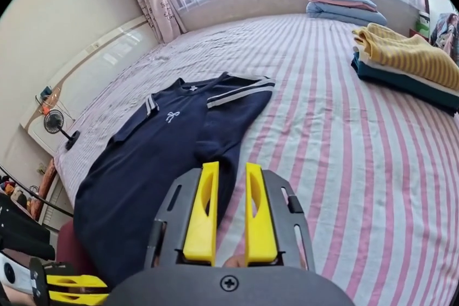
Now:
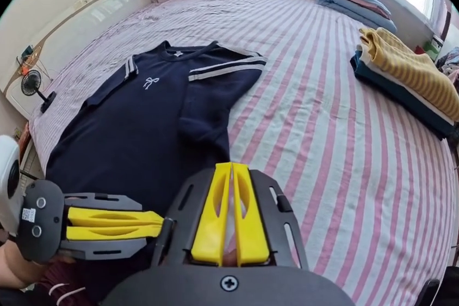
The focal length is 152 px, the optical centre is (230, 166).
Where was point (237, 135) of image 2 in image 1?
[259, 153]
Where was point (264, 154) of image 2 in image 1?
[286, 167]
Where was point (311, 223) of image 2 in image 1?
[343, 226]
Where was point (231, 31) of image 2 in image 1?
[238, 60]
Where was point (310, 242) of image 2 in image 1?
[345, 245]
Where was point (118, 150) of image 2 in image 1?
[147, 179]
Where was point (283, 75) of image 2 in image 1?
[292, 92]
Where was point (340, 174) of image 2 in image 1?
[363, 173]
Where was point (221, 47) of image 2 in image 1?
[231, 76]
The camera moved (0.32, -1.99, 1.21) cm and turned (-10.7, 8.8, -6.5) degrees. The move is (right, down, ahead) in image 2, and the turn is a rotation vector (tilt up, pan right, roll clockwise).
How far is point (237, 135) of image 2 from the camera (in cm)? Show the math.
Match in image 1: (259, 153)
Lens distortion: small
Corrected for the turn = (259, 153) rotated by (10.7, -8.8, 6.5) degrees = (239, 126)
Disparity in y = 126 - 135 = -9 px, too small to triangulate
Depth ≈ 29.2 cm
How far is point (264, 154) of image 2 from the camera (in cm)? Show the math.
Match in image 1: (286, 167)
Lens distortion: small
Corrected for the turn = (286, 167) rotated by (10.7, -8.8, 6.5) degrees = (262, 144)
Disparity in y = 144 - 154 = -10 px
Pixels from centre = 144 - 166 = -22 px
Depth = (focal length · move down - pixels from centre · move ahead) / disparity = (152 · (-1.99) - (-22) · 1.21) / (-10) = (-302.48 - (-26.62)) / (-10) = -275.86 / (-10) = 27.6 cm
